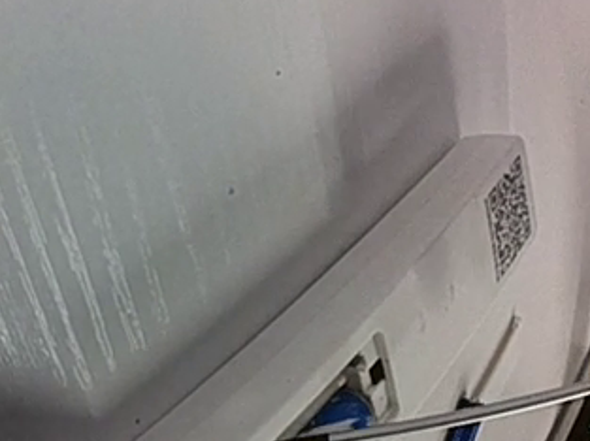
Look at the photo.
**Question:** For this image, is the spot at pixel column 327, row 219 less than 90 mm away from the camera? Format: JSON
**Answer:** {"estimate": false}

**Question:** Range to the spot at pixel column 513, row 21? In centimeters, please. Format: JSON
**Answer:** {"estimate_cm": 22.5}

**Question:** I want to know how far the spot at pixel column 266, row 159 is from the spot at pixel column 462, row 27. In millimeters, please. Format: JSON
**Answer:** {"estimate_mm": 99}

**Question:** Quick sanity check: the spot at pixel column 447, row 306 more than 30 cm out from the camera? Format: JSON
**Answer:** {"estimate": false}

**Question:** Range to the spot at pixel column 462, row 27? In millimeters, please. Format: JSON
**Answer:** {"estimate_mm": 186}

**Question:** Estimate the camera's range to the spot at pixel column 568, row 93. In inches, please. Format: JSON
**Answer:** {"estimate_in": 12.2}

